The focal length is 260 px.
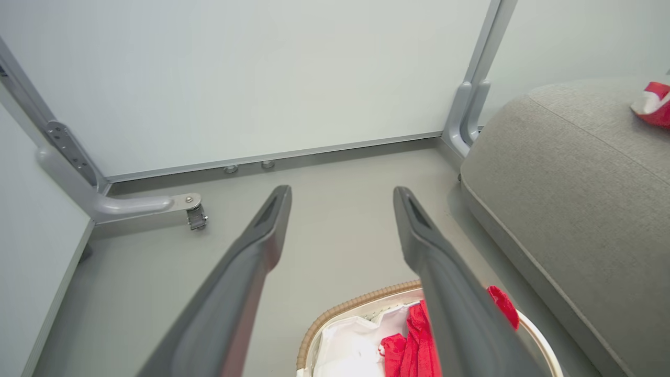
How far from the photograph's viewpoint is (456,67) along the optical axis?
2.086ft

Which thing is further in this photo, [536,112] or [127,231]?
[127,231]

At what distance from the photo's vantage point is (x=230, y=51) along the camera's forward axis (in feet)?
1.536

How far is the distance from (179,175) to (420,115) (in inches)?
26.50

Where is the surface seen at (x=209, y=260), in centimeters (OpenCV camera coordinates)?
(-25.4, 16.0, 51.2)

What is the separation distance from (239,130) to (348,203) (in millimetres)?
309

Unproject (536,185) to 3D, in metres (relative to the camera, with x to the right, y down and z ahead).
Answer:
(0.319, 0.006, 0.397)

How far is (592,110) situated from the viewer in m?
0.366

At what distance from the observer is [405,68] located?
0.600 m

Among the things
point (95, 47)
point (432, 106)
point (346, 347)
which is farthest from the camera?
point (432, 106)

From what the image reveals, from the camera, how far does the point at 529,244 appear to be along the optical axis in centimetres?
42.8

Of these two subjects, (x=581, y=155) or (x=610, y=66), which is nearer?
(x=581, y=155)

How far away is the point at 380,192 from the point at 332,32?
38.6 centimetres

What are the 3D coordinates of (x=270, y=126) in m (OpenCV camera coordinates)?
(-0.151, -0.127, 0.597)

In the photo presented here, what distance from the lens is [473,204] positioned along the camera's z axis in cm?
55.0

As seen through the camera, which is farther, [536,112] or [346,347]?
[536,112]

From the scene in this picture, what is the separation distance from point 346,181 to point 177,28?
48.2 cm

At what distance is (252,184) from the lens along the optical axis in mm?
672

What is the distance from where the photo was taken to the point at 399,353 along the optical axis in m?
0.356

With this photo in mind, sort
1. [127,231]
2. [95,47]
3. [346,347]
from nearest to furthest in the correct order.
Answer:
[346,347]
[95,47]
[127,231]

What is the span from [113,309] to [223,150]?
367 mm

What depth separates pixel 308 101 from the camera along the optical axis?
58.2 cm

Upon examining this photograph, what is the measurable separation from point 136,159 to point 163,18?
0.306m
